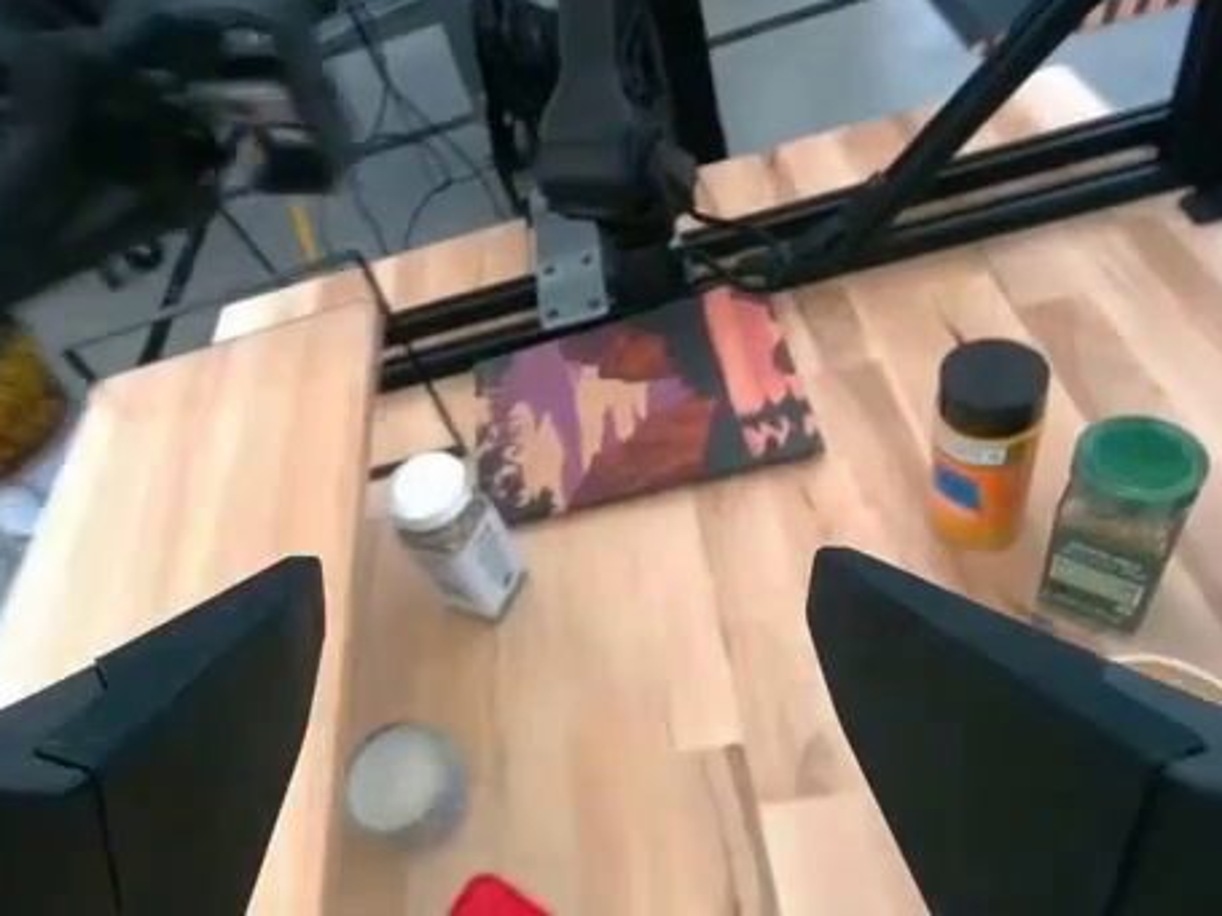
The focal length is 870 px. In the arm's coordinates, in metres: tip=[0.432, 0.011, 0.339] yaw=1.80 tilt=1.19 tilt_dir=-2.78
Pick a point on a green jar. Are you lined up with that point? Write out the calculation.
Green jar: pixel (1142, 463)
Going straight down, the gripper lands: below the picture
Error right in the picture ≈ 0.184 m
Error up in the picture ≈ 0.179 m
Picture right, in the arm's axes = (cos(yaw), sin(yaw)) = (cos(1.80), sin(1.80)) = (-0.227, 0.974)
Picture up, in the arm's axes = (-sin(yaw), cos(yaw)) = (-0.974, -0.227)
Move = error right * picture right + error up * picture up = 0.184 * (-0.227, 0.974) + 0.179 * (-0.974, -0.227) = (-0.216, 0.139) m
New position = tip + move = (0.432, 0.011) + (-0.216, 0.139) = (0.216, 0.150) m
Distance to move = sqrt((-0.216)^2 + 0.139^2) = 0.257 m
Lined up (within 0.02 m)? 0.257 >= 0.02, so no
